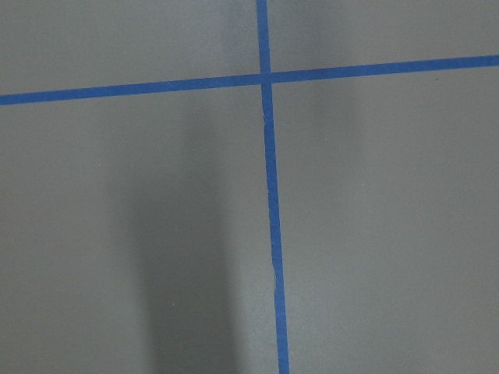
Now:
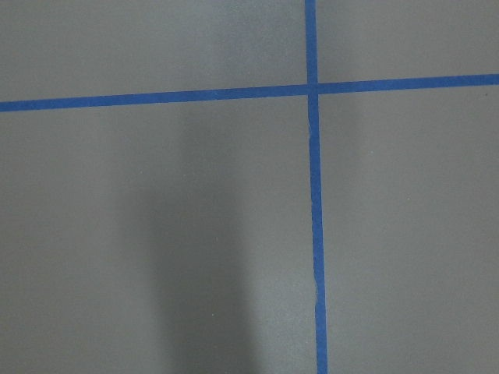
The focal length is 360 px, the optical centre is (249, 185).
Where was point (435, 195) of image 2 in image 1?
[389, 180]
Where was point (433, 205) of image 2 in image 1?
[387, 190]
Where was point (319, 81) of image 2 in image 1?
[272, 70]
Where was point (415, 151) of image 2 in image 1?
[368, 137]
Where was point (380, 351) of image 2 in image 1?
[339, 336]
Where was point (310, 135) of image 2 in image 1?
[265, 124]
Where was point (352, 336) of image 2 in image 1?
[310, 322]
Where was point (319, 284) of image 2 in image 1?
[277, 271]
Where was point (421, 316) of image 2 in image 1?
[378, 300]
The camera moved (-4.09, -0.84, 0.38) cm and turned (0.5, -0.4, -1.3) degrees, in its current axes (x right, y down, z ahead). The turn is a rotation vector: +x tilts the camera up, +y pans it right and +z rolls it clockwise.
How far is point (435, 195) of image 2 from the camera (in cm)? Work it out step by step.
In image 1: (389, 180)
Lens distortion: small
Corrected for the turn = (389, 180) rotated by (-0.5, 0.4, 1.3) degrees = (392, 186)
Disparity in x = 392 - 435 = -43 px
Pixels from centre = 392 - 249 = 143 px
Depth = (focal length × move right - pixels from centre × move ahead) / disparity = (360 × (-4.09) - 143 × 0.38) / (-43) = (-1472.4 - 54.34) / (-43) = -1526.74 / (-43) = 35.5 cm
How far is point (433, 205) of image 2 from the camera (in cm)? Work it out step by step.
In image 1: (387, 190)
Lens distortion: small
Corrected for the turn = (387, 190) rotated by (-0.5, 0.4, 1.3) degrees = (390, 196)
Disparity in x = 390 - 433 = -43 px
Pixels from centre = 390 - 249 = 141 px
Depth = (focal length × move right - pixels from centre × move ahead) / disparity = (360 × (-4.09) - 141 × 0.38) / (-43) = (-1472.4 - 53.58) / (-43) = -1525.98 / (-43) = 35.5 cm
